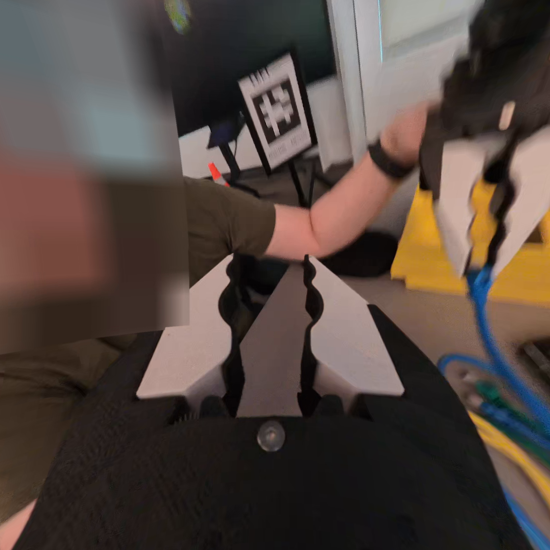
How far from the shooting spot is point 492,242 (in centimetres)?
17.5

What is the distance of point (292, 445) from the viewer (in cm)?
4.9

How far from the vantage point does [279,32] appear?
43.46 inches

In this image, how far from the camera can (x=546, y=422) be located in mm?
164

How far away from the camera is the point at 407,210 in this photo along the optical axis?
19.65 inches

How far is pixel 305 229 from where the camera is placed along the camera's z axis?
43.9 cm

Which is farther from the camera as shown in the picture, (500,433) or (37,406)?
(37,406)

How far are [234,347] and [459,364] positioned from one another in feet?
1.02

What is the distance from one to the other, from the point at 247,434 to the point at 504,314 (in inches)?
14.99

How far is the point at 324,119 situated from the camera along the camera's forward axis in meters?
2.41

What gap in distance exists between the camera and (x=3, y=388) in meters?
0.24

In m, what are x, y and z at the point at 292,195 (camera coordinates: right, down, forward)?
(0.182, -0.847, 2.467)

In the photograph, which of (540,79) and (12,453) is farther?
(12,453)

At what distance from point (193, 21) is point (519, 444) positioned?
6.434 ft

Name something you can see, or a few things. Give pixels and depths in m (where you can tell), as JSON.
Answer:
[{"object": "stand", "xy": [277, 110], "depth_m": 0.769}, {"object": "blue cord", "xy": [488, 333]}]

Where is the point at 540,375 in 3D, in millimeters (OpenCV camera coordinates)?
(267, 101, 232)

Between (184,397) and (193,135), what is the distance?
3.80 m
